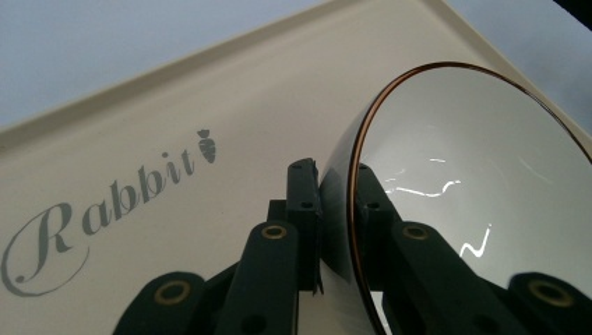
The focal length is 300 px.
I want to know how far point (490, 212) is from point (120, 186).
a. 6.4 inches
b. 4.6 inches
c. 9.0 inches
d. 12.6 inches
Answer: a
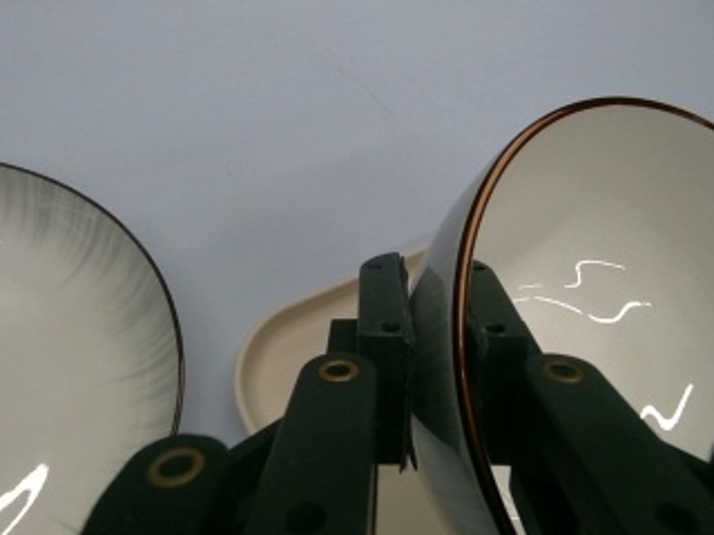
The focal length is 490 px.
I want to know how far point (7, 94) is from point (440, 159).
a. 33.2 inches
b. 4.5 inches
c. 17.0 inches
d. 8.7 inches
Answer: d
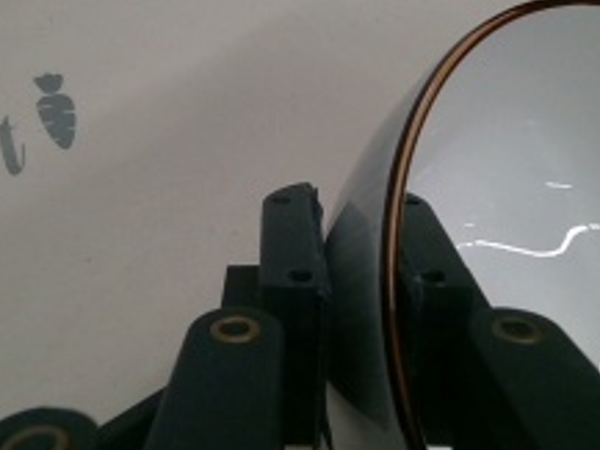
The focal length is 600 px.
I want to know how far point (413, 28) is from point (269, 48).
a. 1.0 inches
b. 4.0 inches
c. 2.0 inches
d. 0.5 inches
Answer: c
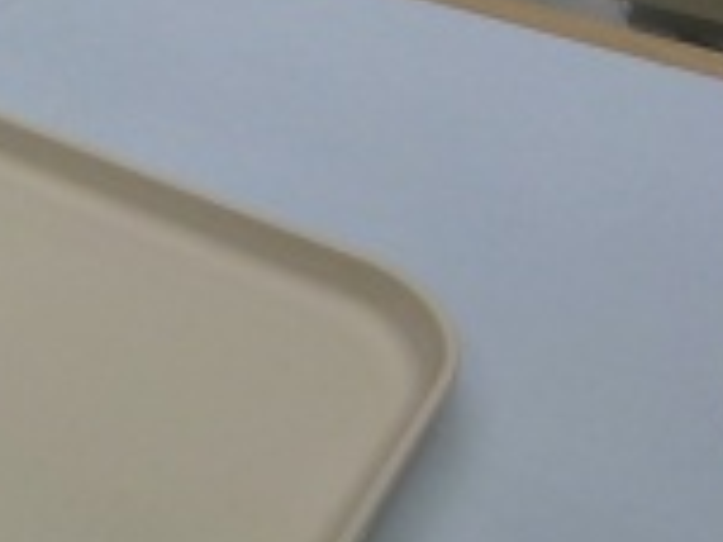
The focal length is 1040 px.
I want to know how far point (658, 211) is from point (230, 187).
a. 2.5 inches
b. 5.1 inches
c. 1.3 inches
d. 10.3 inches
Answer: b
